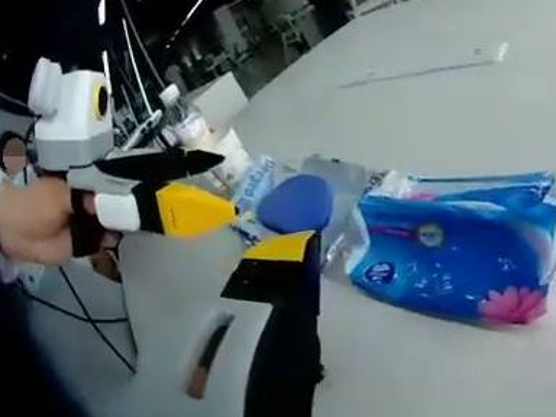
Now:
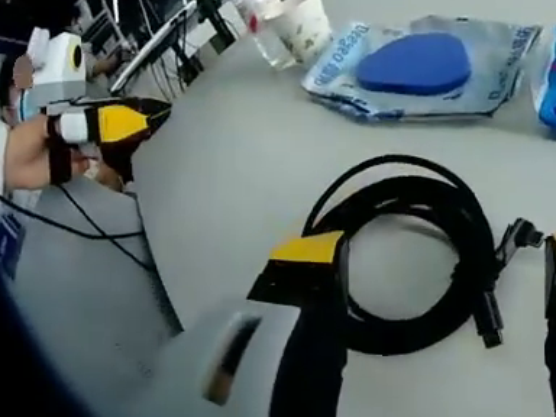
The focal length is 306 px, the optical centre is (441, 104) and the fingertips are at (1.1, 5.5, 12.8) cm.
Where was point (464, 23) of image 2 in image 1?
[336, 165]
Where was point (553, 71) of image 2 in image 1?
[372, 233]
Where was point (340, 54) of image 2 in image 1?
[250, 189]
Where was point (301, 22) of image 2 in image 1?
[224, 155]
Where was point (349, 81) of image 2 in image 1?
[253, 218]
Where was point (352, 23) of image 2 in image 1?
[262, 158]
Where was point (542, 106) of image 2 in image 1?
[357, 267]
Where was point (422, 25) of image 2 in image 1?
[308, 164]
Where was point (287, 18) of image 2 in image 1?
[214, 150]
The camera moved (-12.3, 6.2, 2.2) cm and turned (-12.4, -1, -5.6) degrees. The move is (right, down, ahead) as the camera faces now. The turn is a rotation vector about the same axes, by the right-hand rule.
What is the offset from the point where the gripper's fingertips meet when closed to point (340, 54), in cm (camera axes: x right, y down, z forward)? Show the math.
Same point in image 1: (250, 189)
Lens distortion: too large to triangulate
Depth by eye ≈ 29.3 cm
Right of the camera ≈ -10.1 cm
Down from the camera ≈ -5.0 cm
From the fingertips = (right, down, depth) − fingertips = (-10.1, -5.0, 29.3) − (1.1, 5.5, 12.8) = (-11.2, -10.5, 16.5) cm
Would the fingertips close on that exact spot? no
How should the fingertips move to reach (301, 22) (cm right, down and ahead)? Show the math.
Same point in image 1: (224, 155)
Lens distortion: too large to triangulate
Depth by eye ≈ 28.6 cm
Right of the camera ≈ -14.5 cm
Down from the camera ≈ -8.5 cm
From the fingertips = (right, down, depth) − fingertips = (-14.5, -8.5, 28.6) − (1.1, 5.5, 12.8) = (-15.6, -14.0, 15.8) cm
Would the fingertips close on that exact spot? no
